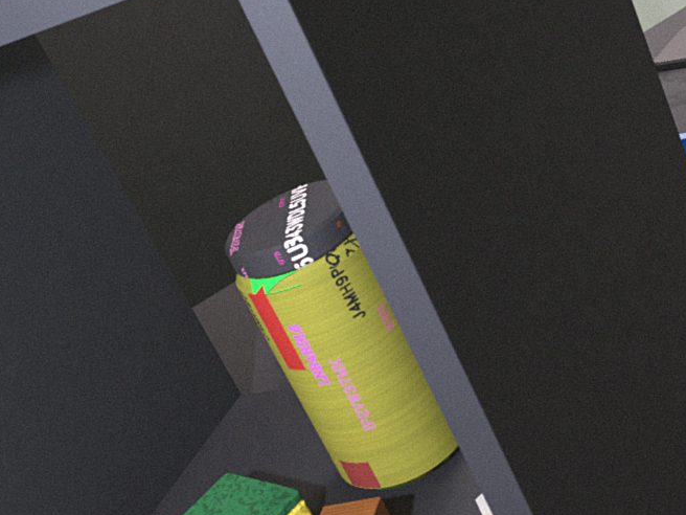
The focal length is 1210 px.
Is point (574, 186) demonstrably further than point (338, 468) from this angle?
No

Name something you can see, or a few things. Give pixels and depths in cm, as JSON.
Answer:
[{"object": "jar", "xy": [338, 339], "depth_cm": 57.9}]

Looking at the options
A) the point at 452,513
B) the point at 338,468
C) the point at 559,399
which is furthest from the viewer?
the point at 338,468

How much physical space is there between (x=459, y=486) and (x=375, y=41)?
311 millimetres

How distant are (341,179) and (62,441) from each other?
1.229ft

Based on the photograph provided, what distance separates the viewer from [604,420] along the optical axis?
441mm

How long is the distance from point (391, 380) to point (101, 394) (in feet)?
0.617

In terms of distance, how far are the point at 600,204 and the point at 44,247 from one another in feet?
1.094

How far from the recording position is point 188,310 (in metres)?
0.760

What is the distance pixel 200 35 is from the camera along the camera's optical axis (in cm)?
222.9

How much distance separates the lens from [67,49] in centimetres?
214.7

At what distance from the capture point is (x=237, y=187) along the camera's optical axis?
232.4 centimetres

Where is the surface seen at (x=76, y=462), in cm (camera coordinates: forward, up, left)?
(66.7, -11.2, 14.6)

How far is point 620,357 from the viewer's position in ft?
1.517

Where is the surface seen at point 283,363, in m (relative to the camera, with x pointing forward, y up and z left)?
(0.604, -0.053, 0.029)

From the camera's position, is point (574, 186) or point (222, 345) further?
point (222, 345)

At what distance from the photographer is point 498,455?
0.375 metres

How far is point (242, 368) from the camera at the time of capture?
2.800ft
